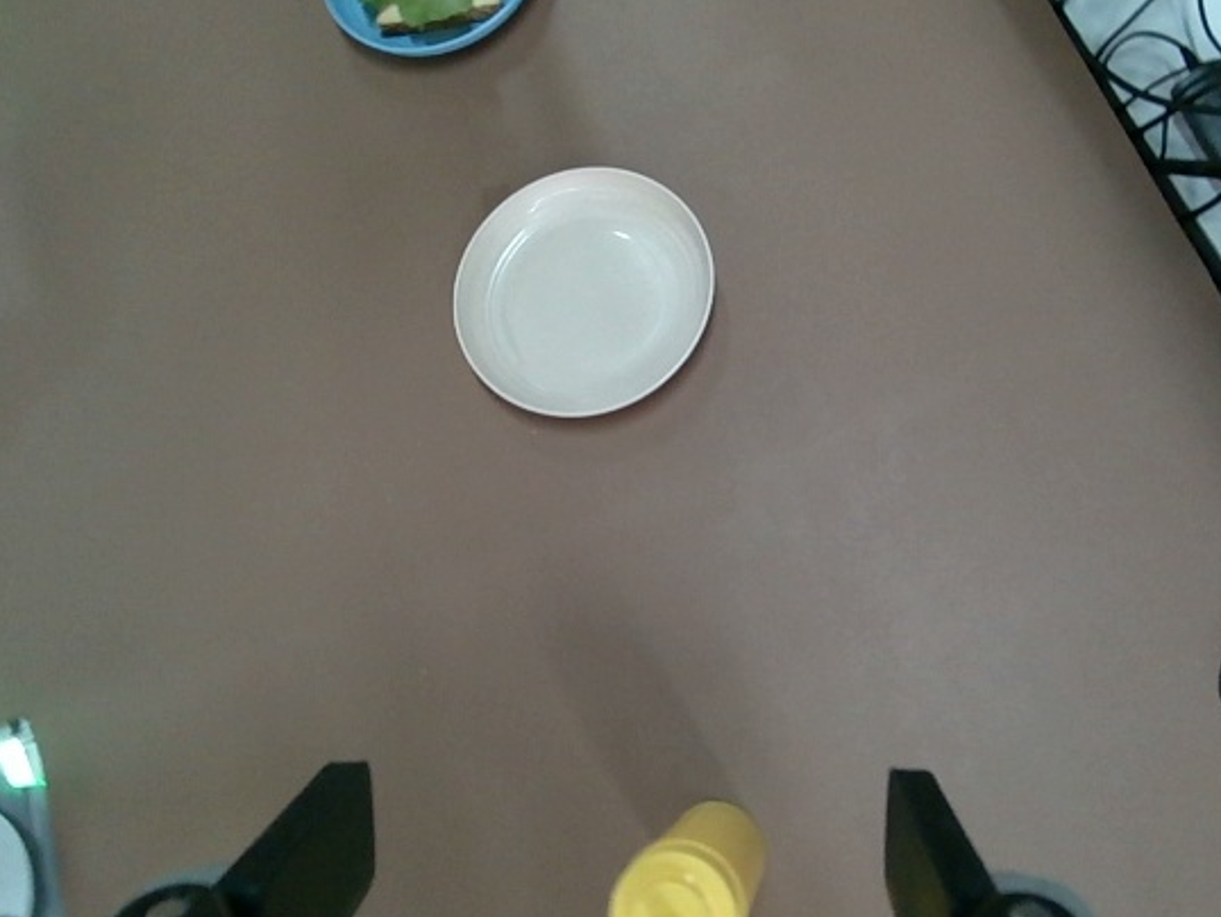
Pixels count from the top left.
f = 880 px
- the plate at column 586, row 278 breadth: 19.6 cm
